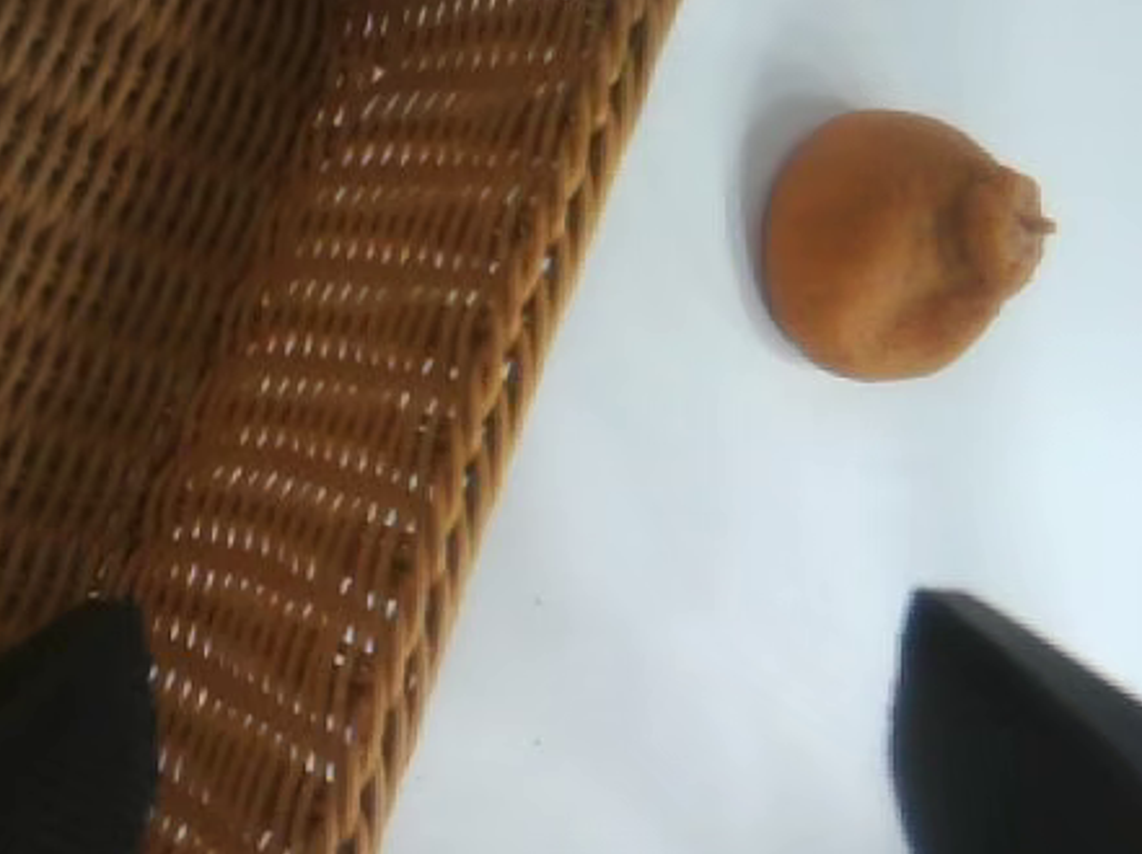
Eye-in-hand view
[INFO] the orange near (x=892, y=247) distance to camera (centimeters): 39.6
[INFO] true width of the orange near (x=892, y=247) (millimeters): 81
